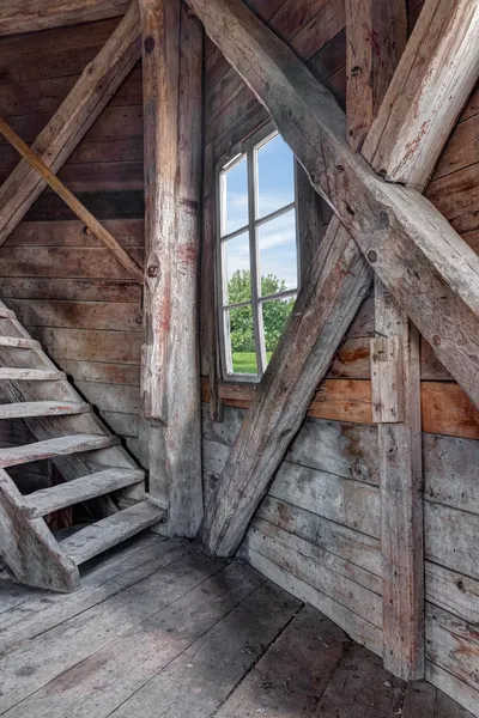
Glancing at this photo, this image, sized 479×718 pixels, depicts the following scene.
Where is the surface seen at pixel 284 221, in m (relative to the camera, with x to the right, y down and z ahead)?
(0.18, -0.55, 2.03)

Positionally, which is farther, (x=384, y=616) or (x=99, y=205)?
(x=99, y=205)

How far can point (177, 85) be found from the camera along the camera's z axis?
2.40 meters

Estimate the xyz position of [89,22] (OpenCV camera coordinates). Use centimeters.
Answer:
(-90, -201, 302)

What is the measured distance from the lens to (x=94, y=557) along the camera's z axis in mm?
2238

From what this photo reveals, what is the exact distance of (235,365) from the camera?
7.98 ft

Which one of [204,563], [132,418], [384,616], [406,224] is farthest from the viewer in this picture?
[132,418]

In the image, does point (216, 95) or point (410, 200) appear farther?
point (216, 95)

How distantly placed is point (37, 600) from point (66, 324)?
161 cm

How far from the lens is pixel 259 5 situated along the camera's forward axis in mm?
2084

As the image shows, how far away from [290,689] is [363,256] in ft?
4.15

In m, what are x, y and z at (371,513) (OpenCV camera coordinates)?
(0.42, 0.49, 1.60)

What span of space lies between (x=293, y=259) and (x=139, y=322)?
1.19 meters

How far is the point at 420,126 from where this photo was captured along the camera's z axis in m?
1.27

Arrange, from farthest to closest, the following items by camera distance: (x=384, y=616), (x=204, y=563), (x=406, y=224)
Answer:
(x=204, y=563), (x=384, y=616), (x=406, y=224)

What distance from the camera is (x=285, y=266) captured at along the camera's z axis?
202 cm

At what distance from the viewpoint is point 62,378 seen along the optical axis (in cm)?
289

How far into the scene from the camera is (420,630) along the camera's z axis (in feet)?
4.62

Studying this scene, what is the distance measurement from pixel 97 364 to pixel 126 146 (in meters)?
1.28

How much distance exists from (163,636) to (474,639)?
968 mm

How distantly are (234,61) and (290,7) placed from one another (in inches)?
11.3

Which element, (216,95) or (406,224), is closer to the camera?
(406,224)

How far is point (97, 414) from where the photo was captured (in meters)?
3.00
